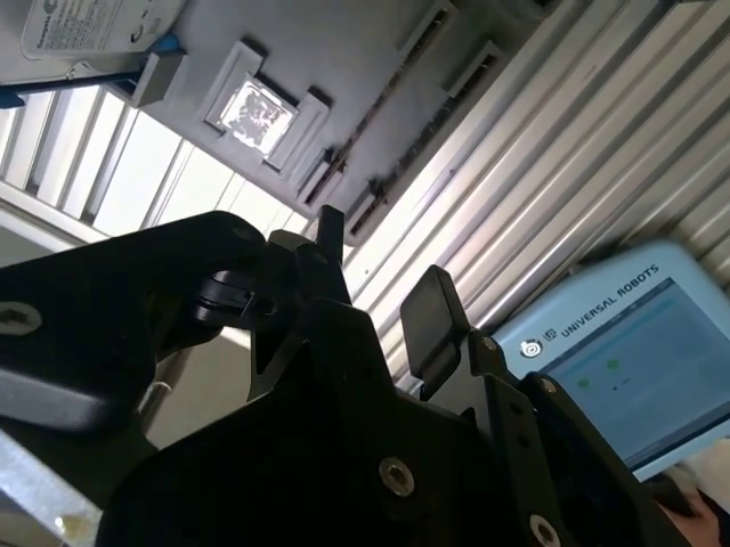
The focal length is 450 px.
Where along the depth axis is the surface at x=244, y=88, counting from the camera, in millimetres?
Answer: I'd say 268 mm.
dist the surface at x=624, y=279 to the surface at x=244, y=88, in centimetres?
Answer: Approximately 28.3 cm.
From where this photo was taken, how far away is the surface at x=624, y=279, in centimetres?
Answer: Roughly 31.4 cm.
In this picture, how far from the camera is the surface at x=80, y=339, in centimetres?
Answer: Somewhere near 6.7 cm.
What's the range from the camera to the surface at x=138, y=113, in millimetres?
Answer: Approximately 294 mm.
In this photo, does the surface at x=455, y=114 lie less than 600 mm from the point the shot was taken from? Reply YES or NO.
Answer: YES.
